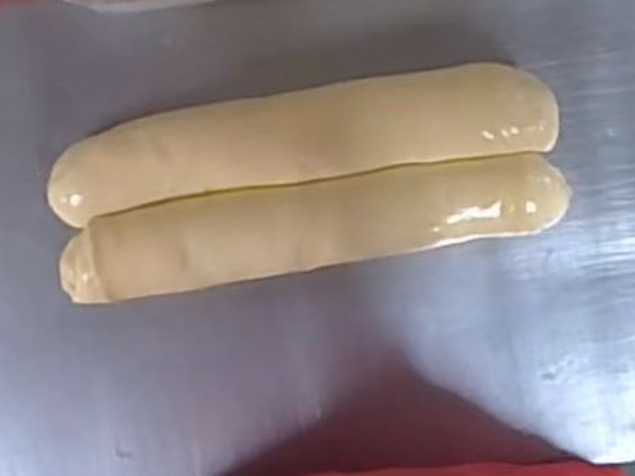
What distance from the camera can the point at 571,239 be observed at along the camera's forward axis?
600 millimetres

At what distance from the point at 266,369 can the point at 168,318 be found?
73 millimetres

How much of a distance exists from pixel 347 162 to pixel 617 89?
0.182m

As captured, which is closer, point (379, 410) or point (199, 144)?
point (199, 144)

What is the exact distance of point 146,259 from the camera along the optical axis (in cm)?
54.7

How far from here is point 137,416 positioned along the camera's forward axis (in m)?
0.609

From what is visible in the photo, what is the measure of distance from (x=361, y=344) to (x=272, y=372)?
0.199 feet

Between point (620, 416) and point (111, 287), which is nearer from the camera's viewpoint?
point (111, 287)

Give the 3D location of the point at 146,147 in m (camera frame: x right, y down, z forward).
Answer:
(-0.102, -0.054, 0.549)

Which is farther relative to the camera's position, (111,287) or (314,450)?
(314,450)

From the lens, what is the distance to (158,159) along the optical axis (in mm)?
551

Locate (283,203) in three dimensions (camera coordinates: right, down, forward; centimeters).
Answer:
(-2.0, -2.0, 55.2)

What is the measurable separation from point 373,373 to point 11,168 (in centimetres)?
27.1

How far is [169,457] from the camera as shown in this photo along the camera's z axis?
1.994ft

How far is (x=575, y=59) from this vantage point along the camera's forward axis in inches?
23.46

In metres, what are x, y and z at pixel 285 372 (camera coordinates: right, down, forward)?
(-0.021, 0.087, 0.608)

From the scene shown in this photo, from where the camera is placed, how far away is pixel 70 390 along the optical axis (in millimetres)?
609

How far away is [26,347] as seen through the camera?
0.607m

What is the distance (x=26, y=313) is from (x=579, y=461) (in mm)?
374

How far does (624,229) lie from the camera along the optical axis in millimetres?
604

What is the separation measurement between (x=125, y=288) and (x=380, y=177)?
166 millimetres
